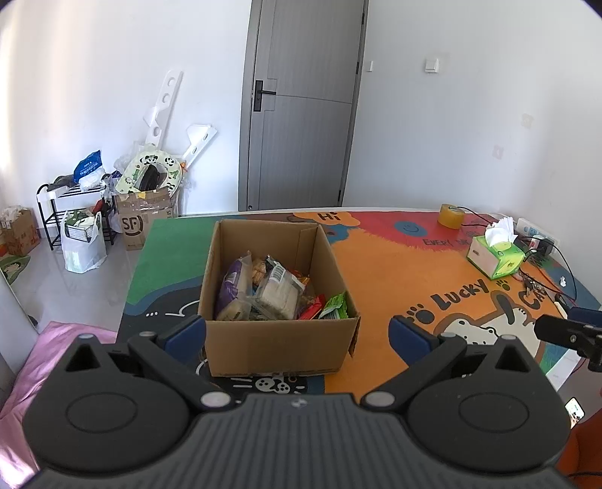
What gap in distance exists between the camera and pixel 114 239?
171.7 cm

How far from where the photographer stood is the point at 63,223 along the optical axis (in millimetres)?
1279

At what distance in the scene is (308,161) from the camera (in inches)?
80.78

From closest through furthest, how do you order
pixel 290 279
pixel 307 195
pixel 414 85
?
1. pixel 290 279
2. pixel 414 85
3. pixel 307 195

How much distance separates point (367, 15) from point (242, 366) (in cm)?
230.4

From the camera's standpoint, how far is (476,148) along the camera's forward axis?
0.961 metres

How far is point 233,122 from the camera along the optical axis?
172.6 cm

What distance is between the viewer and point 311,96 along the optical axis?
1.780 meters

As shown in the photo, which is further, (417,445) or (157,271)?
(157,271)

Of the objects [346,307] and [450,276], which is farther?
[450,276]

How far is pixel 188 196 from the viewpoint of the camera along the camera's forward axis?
189.8cm

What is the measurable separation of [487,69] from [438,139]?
0.457m

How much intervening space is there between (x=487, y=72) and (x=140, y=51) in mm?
1961

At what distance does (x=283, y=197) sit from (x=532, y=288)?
1.868 m

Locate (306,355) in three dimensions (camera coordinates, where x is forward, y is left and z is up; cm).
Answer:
(26.6, -0.8, -10.4)

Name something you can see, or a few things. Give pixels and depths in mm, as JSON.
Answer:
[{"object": "colourful cat-print mat", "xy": [395, 278], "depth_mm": 484}, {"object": "open cardboard box", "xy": [278, 346], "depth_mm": 254}, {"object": "grey door", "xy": [301, 109], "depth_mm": 1820}]

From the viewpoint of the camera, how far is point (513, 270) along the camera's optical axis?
51.5cm

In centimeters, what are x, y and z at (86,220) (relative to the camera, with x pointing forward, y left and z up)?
(133.9, 128.6, 19.1)
